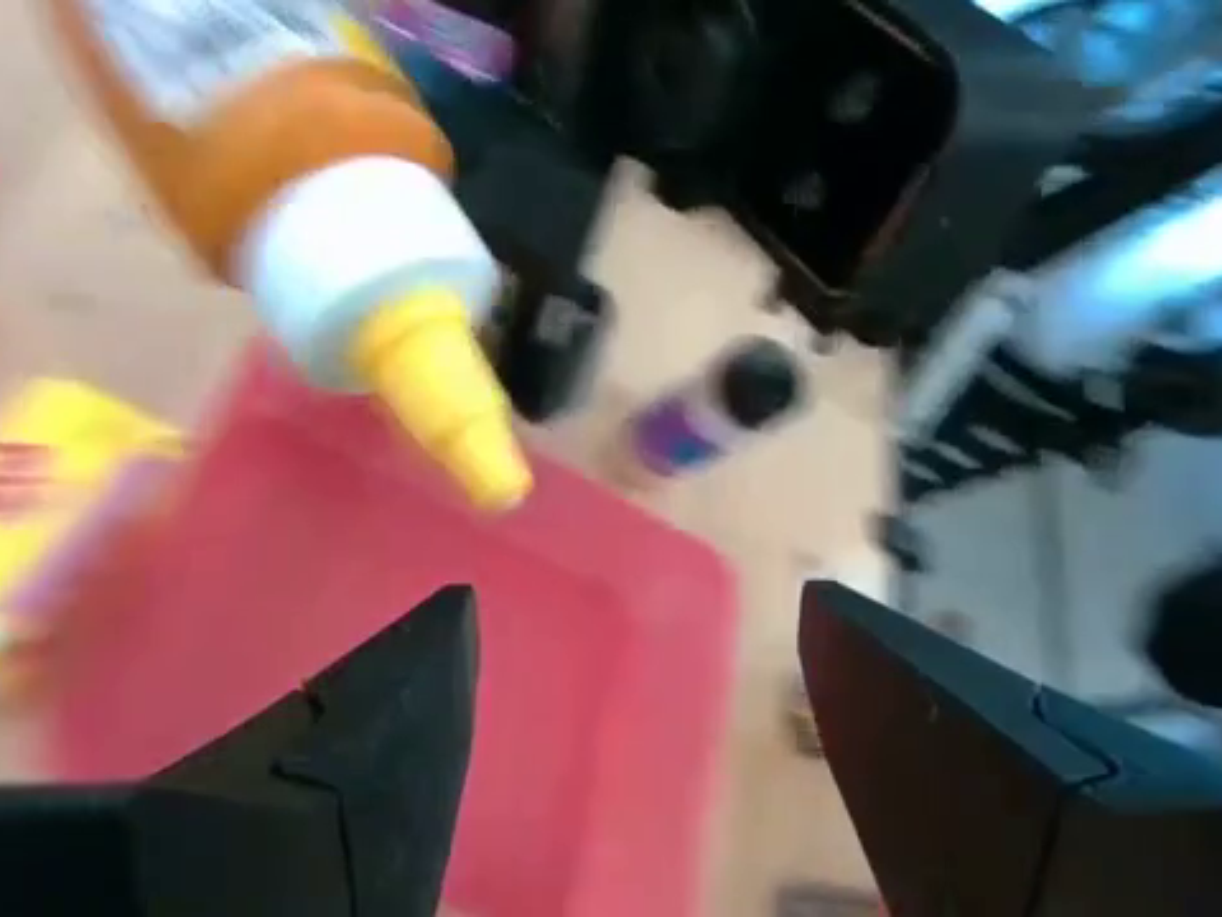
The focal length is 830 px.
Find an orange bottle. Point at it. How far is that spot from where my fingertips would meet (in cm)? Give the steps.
Where the fingertips would meet: at (636, 611), depth ~ 11.0 cm
Orange bottle: at (283, 141), depth ~ 9.8 cm
Ahead = object depth - fingertip depth = 9.8 - 11.0 = -1.2 cm
Right of the fingertips ~ -4.3 cm
Down from the fingertips ~ -5.8 cm
Distance = sqrt(ahead**2 + right**2 + down**2) = sqrt((-1.2)**2 + (-4.3)**2 + (-5.8)**2) = 7.3 cm
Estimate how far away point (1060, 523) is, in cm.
269.3
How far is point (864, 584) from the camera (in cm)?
57.1
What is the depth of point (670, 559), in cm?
42.0
